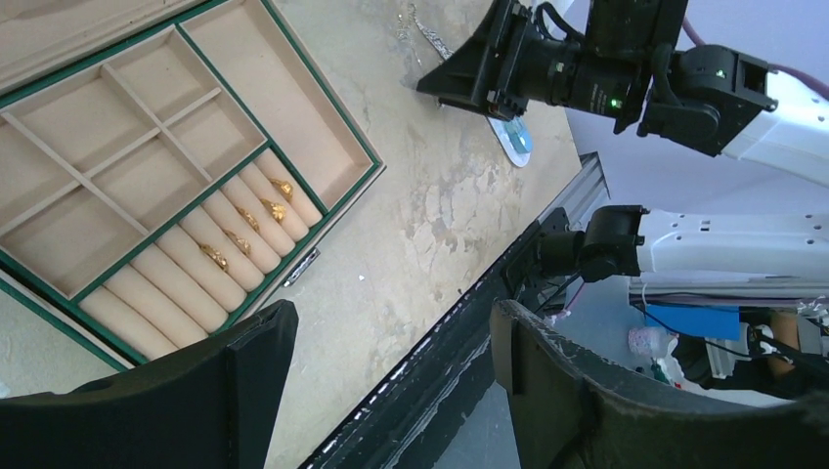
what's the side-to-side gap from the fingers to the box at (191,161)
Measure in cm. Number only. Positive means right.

-12.9

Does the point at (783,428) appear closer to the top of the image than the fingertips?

no

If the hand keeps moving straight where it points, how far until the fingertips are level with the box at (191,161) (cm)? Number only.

12.1

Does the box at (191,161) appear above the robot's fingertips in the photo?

yes

